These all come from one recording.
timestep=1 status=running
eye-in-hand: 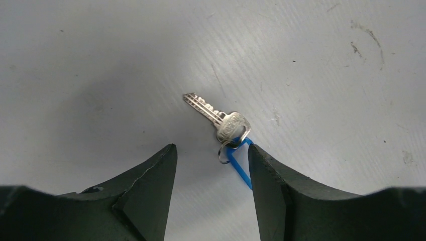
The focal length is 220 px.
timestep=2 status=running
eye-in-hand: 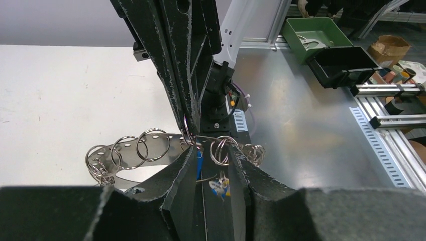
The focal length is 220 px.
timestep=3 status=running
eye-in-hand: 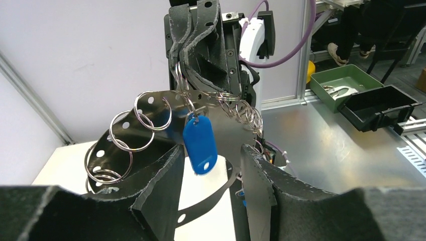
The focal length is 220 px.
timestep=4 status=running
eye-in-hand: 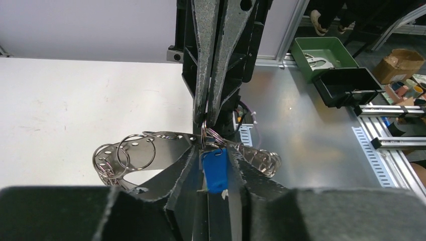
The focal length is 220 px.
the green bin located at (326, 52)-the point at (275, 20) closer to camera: the point at (275, 20)
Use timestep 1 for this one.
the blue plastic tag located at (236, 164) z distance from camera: 16.7 centimeters
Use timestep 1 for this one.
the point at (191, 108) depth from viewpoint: 15.3 centimeters
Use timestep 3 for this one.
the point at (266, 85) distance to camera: 83.5 centimeters
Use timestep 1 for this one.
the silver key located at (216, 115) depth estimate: 15.6 centimeters
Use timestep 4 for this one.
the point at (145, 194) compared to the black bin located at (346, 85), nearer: the point at (145, 194)
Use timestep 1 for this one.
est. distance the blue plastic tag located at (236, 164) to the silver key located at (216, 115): 4.2 centimeters
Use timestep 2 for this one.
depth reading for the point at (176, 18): 13.6 centimeters
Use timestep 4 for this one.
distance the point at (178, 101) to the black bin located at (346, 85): 60.4 centimeters
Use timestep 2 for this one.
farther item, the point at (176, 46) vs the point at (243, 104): the point at (243, 104)
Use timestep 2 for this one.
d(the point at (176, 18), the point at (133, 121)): 45.2 centimeters
